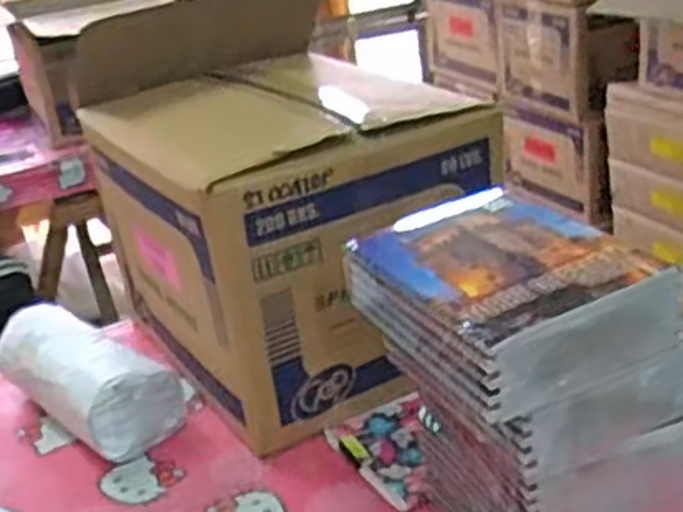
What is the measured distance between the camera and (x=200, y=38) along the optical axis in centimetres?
110.5

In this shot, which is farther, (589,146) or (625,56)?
(589,146)

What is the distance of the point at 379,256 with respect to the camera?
684mm

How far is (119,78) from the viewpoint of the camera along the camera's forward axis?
1119mm

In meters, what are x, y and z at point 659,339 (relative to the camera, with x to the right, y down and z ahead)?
(0.211, 0.055, 0.615)

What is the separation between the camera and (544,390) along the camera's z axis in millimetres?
591

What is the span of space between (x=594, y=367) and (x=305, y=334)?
0.374m

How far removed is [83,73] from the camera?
3.636ft

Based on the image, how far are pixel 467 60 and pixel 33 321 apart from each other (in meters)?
1.801

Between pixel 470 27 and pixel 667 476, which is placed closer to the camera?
pixel 667 476

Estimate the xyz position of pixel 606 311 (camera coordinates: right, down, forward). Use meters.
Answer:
(0.167, 0.035, 0.583)

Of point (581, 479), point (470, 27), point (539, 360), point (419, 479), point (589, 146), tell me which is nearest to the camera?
point (539, 360)

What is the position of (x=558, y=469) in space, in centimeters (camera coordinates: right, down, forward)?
(14.7, 14.5, 62.6)

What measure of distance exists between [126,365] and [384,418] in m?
0.276

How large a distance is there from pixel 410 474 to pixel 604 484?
0.247m

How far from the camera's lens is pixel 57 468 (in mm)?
977

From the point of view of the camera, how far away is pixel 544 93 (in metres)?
2.341

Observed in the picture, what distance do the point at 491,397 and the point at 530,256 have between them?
119 mm

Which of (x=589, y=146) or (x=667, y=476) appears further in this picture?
(x=589, y=146)

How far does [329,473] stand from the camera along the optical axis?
91.1 cm

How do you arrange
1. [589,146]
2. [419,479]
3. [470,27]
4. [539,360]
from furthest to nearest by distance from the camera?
[470,27]
[589,146]
[419,479]
[539,360]

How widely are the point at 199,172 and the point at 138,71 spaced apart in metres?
0.324

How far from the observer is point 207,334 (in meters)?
0.944
